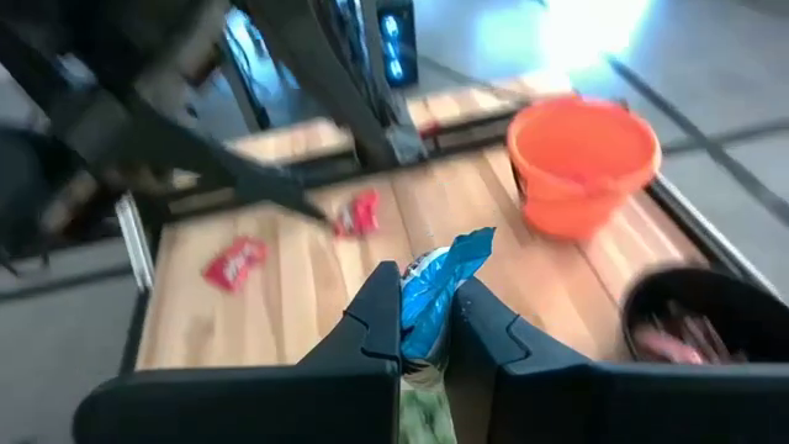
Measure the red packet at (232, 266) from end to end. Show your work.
Real size ≈ 8.5 cm
Endpoints: (215, 286), (256, 239)
Size in the image = √((256 − 215)² + (286 − 239)²) = 62 px
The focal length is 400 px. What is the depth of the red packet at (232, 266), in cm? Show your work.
Depth = focal length × real size / size in the image = 400 × 8.5 / 62 = 54.8 cm
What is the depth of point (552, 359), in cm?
6.0
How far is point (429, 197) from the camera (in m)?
0.621
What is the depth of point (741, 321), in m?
0.369
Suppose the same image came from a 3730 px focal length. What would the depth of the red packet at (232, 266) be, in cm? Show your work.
Depth = focal length × real size / size in the image = 3730 × 8.5 / 62 = 511.4 cm
